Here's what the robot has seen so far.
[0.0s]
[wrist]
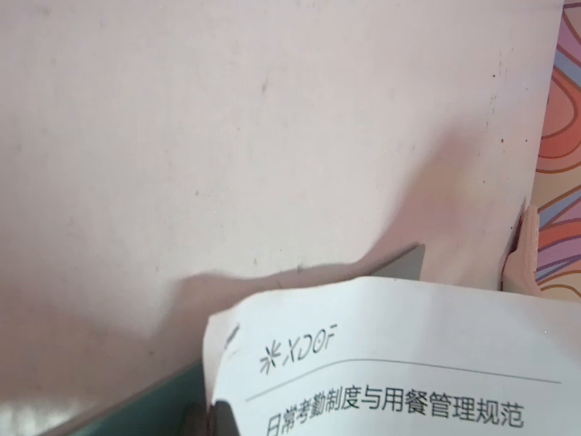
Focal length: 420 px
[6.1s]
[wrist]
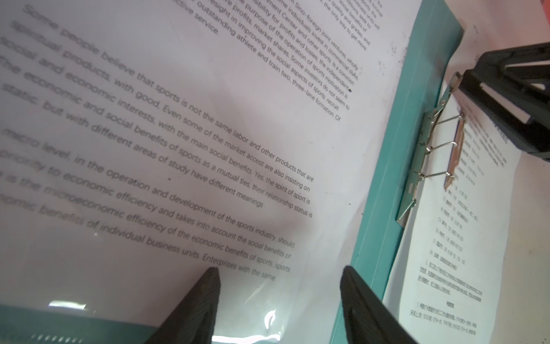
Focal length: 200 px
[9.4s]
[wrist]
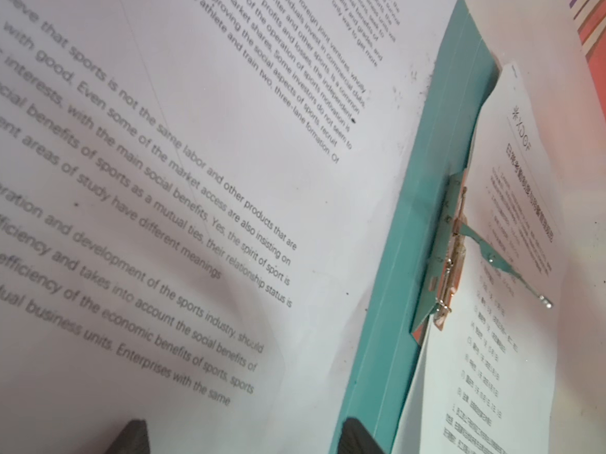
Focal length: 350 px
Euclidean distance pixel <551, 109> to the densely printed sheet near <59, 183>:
43.9 cm
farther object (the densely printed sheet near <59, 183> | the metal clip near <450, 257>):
the metal clip
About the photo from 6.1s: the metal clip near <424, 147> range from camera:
16.7 cm
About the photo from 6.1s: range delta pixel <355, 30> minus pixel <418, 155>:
-3.1 cm
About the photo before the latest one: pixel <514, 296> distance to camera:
28.5 cm
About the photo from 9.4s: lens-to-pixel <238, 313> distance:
11.3 cm
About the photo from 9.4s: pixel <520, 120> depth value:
31.9 cm
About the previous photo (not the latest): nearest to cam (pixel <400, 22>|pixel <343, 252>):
pixel <343, 252>
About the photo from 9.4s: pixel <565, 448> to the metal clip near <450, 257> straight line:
28.6 cm
